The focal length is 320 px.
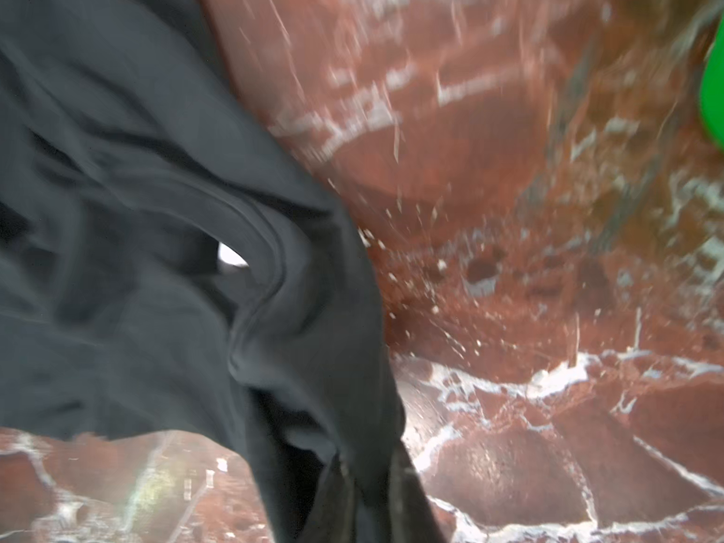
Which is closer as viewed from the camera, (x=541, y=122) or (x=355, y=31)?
(x=541, y=122)

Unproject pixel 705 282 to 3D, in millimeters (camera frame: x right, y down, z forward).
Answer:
(172, 5, 153)

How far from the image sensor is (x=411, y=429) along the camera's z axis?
19.1cm

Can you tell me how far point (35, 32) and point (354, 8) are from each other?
0.697 feet

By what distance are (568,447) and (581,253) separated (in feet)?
0.33

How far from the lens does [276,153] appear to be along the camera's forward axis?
0.20 metres

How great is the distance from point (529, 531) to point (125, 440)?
0.927 ft

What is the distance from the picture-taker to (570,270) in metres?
0.17

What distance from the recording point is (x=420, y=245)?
7.31 inches

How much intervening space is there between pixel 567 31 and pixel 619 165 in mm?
72

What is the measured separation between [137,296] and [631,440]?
0.31 m

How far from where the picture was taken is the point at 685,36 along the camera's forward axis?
151 millimetres

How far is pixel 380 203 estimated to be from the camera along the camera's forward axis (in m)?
0.19

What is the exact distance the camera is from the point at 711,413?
0.507 feet

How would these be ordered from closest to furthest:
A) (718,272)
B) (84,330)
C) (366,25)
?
(718,272) < (366,25) < (84,330)

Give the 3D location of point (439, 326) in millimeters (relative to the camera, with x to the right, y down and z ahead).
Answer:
(46, 30, 185)

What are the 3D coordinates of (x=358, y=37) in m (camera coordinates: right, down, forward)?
(-0.002, -0.132, 0.190)

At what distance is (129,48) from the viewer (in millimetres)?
205

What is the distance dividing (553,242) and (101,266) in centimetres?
28.0

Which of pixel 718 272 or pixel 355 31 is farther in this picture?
pixel 355 31

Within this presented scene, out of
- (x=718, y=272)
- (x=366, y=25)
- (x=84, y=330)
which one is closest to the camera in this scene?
(x=718, y=272)

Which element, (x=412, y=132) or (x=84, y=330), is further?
(x=84, y=330)

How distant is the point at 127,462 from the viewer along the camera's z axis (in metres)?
0.24
